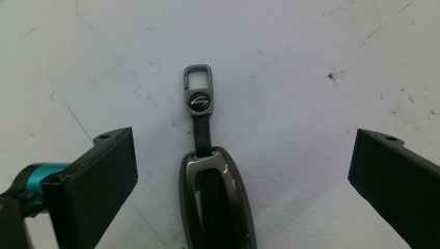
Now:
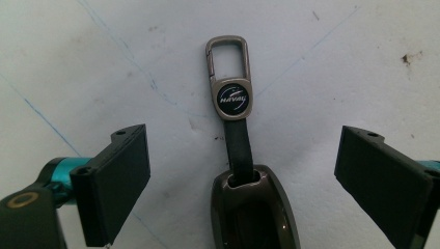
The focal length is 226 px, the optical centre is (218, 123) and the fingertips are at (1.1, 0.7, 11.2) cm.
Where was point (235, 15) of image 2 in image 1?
[204, 53]
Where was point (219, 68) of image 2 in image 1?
[192, 86]
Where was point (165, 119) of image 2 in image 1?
[154, 119]
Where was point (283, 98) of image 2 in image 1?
[239, 104]
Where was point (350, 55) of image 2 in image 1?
[287, 75]
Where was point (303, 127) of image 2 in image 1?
[255, 124]
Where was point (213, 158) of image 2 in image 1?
[186, 147]
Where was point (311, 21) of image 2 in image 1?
[257, 55]
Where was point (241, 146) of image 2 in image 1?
[203, 133]
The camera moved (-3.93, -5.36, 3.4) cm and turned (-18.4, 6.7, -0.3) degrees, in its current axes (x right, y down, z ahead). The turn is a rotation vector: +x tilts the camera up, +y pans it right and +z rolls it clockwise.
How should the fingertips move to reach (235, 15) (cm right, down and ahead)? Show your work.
Same point in image 1: (204, 53)
Lens distortion: small
Corrected for the turn = (204, 53) rotated by (18.4, -6.7, 0.3) degrees = (173, -41)
Disparity in x = 173 - 235 = -62 px
Pixels from centre = 173 - 218 = -45 px
Depth = (focal length * move right - pixels from centre * move ahead) / disparity = (226 * (-3.93) - (-45) * 3.4) / (-62) = (-888.18 - (-153)) / (-62) = -735.18 / (-62) = 11.9 cm
Right of the camera = (x - centre x) * depth / focal length = (235 - 218) * 11.9 / 226 = 0.9 cm
Down from the camera = (y - centre y) * depth / focal length = (15 - 123) * 11.9 / 226 = -5.7 cm
Offset = (right, down, depth) - fingertips = (0.9, -5.7, 11.9) - (1.1, 0.7, 11.2) = (-0.2, -6.4, 0.7) cm
If I closed now, would that point be between the fingertips? no
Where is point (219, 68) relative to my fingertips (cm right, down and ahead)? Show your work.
Same point in image 1: (192, 86)
Lens distortion: small
Corrected for the turn = (192, 86) rotated by (18.4, -6.7, 0.3) degrees = (160, 2)
Disparity in y = 2 - 68 = -66 px
Pixels from centre = 2 - 123 = -121 px
Depth = (focal length * move down - pixels from centre * move ahead) / disparity = (226 * (-5.36) - (-121) * 3.4) / (-66) = (-1211.36 - (-411.4)) / (-66) = -799.96 / (-66) = 12.1 cm
Right of the camera = (x - centre x) * depth / focal length = (219 - 218) * 12.1 / 226 = 0.1 cm
Down from the camera = (y - centre y) * depth / focal length = (68 - 123) * 12.1 / 226 = -2.9 cm
Offset = (right, down, depth) - fingertips = (0.1, -2.9, 12.1) - (1.1, 0.7, 11.2) = (-1.0, -3.6, 0.9) cm
If I closed now, would that point be between the fingertips? no
